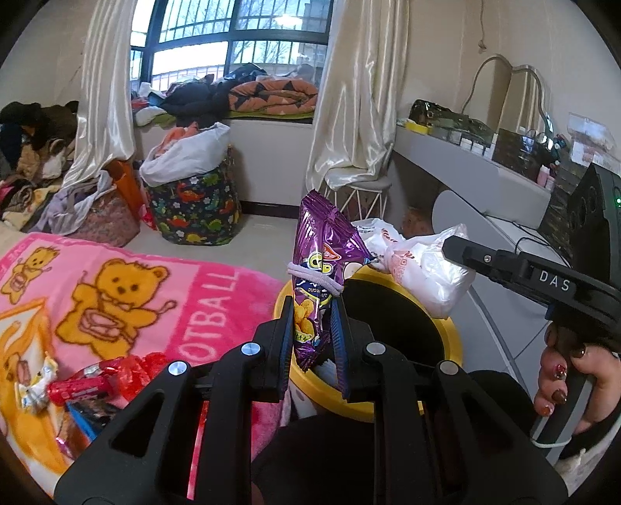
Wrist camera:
camera to the purple snack bag at (322, 268) distance pls
Answer:
The depth is 11.1 centimeters.
I want to know how far the yellow bin at (452, 338) is from the camera.
Answer:
It's about 28.5 centimeters away.
Estimate depth: the pink bear blanket at (128, 295).
Answer:
I'd estimate 29.4 centimeters.
Estimate how far from the lens the surface at (325, 265) is.
Answer:
11.2 centimeters or so.
